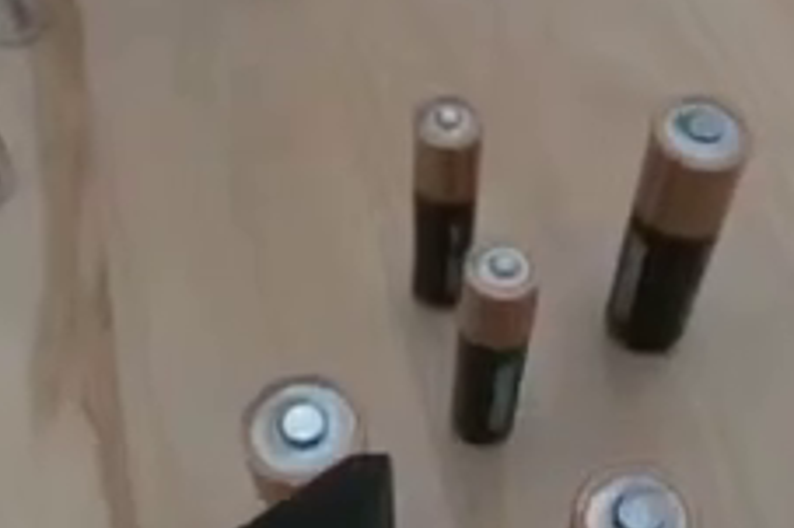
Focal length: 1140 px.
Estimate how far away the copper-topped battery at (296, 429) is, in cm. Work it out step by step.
Real span ≈ 1.3 cm
Edge pixels: (248, 461), (348, 396)
Span in pixels = √((348 - 248)² + (461 - 396)²) = 119 px
Depth = focal length · real span / span in pixels = 1140 · 1.3 / 119 = 12.5 cm
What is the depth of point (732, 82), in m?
0.228
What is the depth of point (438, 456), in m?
0.179
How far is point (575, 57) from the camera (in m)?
0.229
